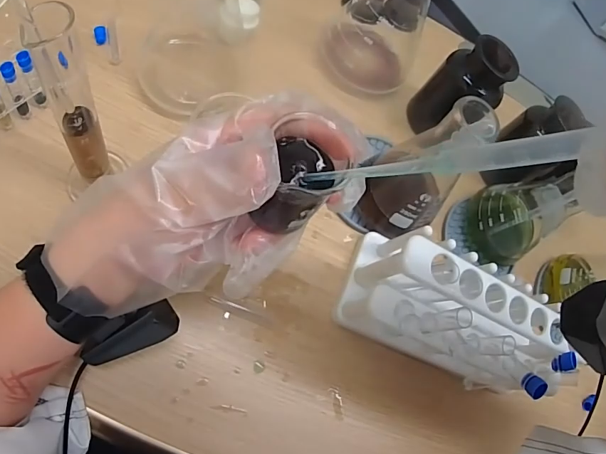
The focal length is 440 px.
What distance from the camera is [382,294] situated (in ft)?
0.99

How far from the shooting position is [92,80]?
1.172ft

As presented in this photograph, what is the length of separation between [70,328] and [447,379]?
0.33 metres

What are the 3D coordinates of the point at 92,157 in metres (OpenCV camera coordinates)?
(-0.143, -0.047, 0.272)

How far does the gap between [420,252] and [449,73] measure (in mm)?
200

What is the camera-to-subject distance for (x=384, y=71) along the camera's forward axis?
0.44 meters

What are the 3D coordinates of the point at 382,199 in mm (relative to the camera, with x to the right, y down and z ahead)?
(69, -23, 375)

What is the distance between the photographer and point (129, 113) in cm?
35.8

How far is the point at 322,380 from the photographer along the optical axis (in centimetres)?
34.9

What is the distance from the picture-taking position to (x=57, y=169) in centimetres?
32.5

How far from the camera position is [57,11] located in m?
0.36

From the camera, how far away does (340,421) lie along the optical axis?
0.34 meters

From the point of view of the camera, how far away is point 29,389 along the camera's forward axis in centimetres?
23.4

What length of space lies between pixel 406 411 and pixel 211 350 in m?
0.18

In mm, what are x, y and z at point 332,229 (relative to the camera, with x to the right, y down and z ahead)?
(26, 2, 388)

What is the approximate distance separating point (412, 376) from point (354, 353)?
0.204 feet
